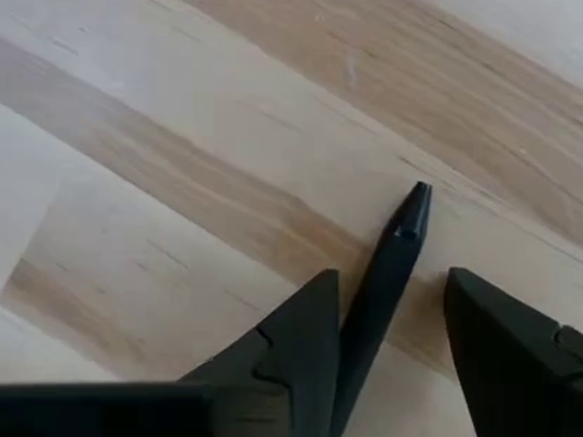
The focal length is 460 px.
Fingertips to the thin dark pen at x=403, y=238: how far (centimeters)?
2.1 centimeters
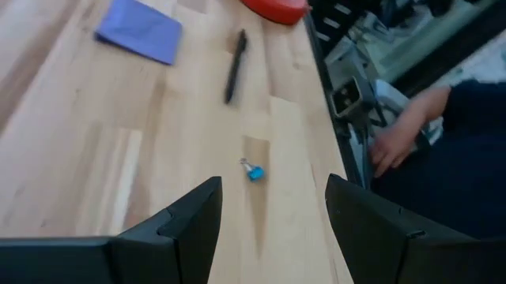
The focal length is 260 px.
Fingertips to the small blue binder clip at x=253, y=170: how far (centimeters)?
13.7 centimeters
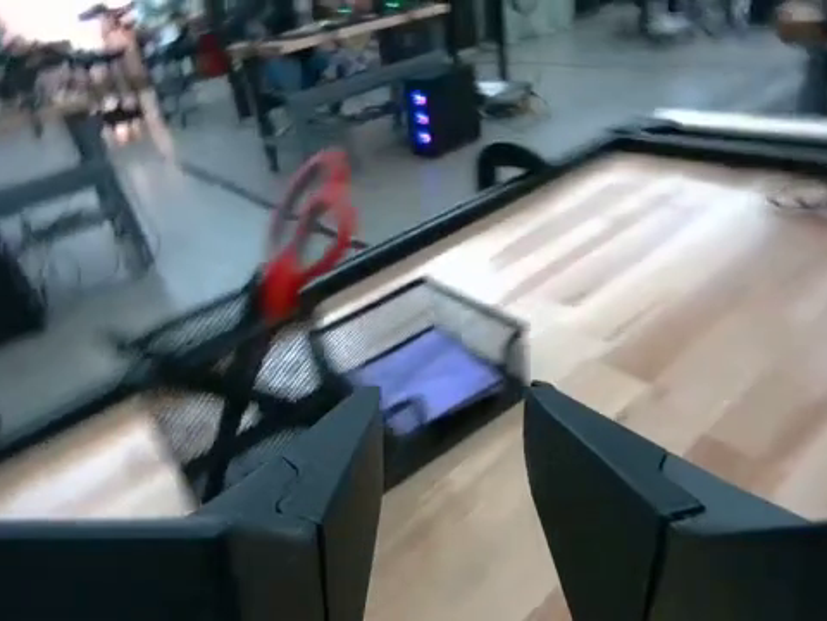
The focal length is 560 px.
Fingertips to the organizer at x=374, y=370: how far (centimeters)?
26.0 centimeters
